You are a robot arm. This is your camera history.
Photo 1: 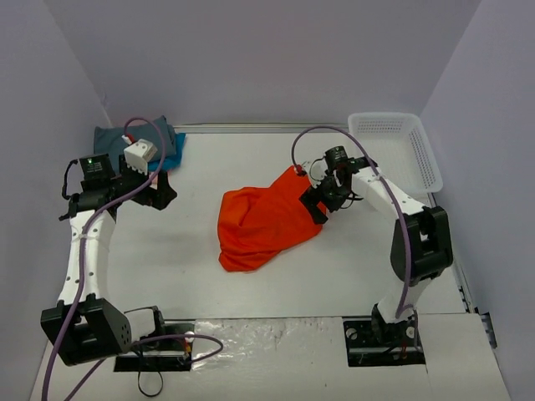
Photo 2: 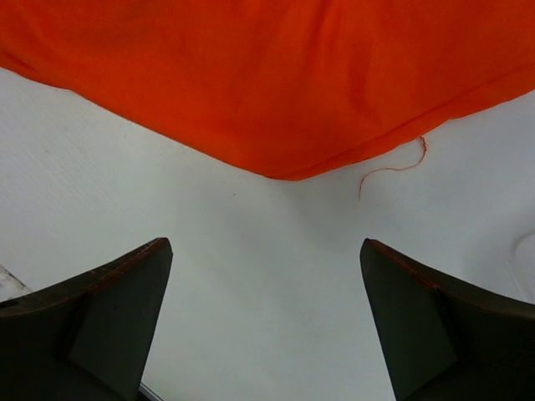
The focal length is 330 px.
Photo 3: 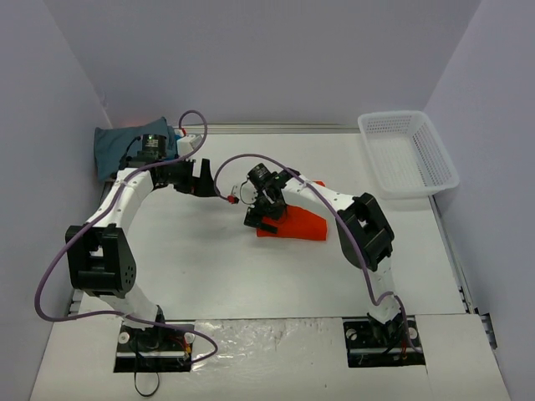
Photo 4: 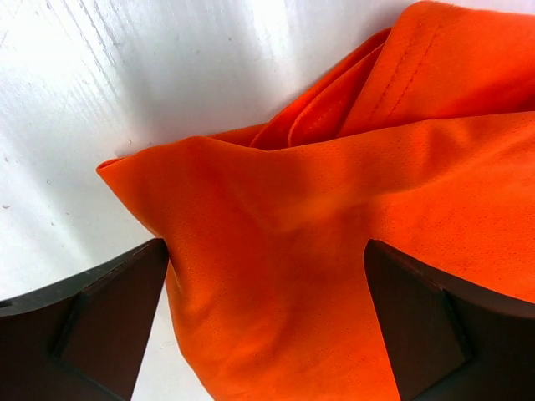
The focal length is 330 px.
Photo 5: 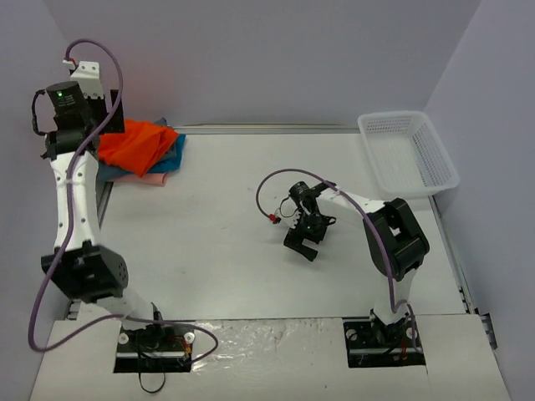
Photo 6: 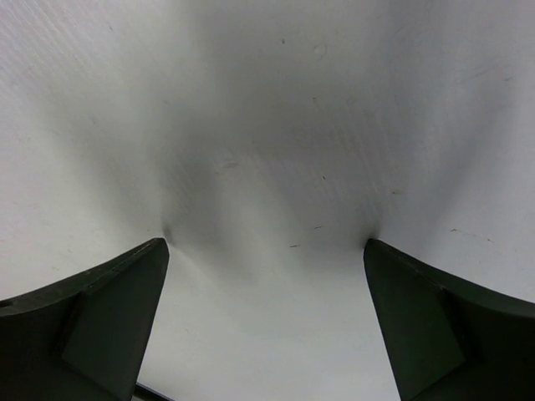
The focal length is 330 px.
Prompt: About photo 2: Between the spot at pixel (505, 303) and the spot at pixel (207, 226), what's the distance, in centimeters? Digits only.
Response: 23.3

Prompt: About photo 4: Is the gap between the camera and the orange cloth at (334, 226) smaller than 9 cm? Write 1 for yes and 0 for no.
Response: 0

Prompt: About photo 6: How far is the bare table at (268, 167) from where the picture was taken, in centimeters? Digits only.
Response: 12.0

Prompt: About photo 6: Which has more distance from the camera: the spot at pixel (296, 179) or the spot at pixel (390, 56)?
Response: spot at pixel (296, 179)

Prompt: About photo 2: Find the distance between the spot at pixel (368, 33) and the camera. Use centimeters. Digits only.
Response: 21.8

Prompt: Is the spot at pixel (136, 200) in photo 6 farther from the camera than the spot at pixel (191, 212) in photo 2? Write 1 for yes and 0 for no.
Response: 0

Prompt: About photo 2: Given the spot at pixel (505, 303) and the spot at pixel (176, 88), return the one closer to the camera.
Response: spot at pixel (505, 303)

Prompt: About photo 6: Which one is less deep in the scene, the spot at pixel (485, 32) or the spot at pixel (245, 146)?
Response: spot at pixel (485, 32)

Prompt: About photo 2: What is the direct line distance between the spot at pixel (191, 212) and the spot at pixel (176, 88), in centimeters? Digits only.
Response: 10.3

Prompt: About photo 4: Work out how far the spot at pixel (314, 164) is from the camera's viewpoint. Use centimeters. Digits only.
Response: 12.3

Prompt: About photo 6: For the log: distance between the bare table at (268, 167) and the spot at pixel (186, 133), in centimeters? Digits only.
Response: 3.1

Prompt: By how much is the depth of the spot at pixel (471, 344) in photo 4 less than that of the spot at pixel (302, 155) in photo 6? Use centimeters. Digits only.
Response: 4.5

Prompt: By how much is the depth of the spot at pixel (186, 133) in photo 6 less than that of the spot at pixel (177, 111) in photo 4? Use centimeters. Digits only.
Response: 2.9

